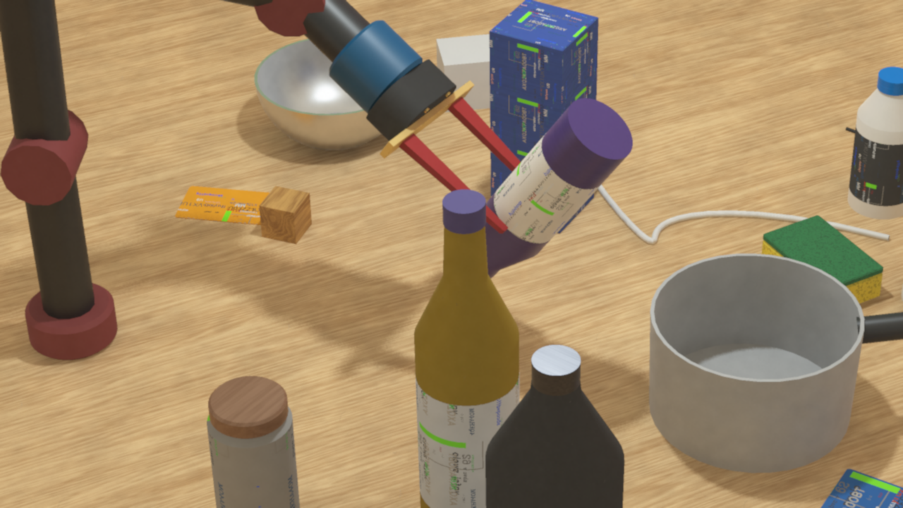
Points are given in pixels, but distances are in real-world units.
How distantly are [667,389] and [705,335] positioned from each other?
12.8 centimetres

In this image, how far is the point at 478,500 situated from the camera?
4.957 feet

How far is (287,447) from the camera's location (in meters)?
1.500

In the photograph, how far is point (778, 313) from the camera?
67.76 inches

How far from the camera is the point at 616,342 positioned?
1758 mm

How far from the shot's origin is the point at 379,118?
1.653 meters

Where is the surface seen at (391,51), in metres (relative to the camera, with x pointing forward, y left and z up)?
(1.654, 0.048, 0.165)

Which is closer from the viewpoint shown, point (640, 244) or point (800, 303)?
point (800, 303)

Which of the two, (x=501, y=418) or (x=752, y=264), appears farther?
(x=752, y=264)

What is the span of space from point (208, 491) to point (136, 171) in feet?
1.576

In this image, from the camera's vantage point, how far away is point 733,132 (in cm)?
203.0

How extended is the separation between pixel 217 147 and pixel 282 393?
579 mm

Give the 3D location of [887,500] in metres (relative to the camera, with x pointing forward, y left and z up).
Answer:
(1.587, -0.340, -0.192)

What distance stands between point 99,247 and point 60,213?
210 millimetres

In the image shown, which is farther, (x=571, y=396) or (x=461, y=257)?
(x=461, y=257)

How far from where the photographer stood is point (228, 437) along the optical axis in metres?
1.482

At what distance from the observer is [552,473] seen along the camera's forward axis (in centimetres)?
124.8

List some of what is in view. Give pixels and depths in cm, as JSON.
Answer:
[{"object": "cube", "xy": [467, 65], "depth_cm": 204.5}]
